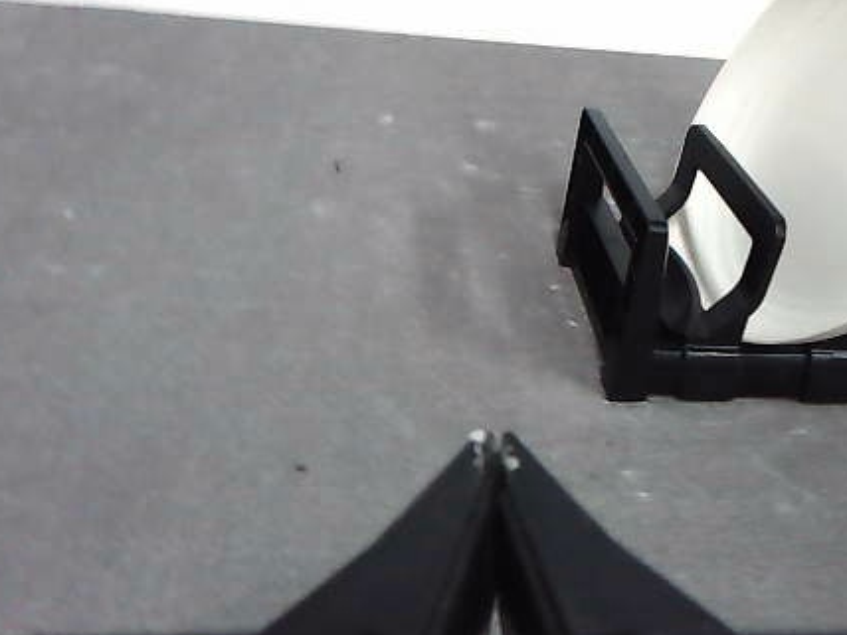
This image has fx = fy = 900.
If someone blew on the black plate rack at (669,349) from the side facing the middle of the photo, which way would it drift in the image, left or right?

Right

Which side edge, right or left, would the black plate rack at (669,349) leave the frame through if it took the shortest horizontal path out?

Right

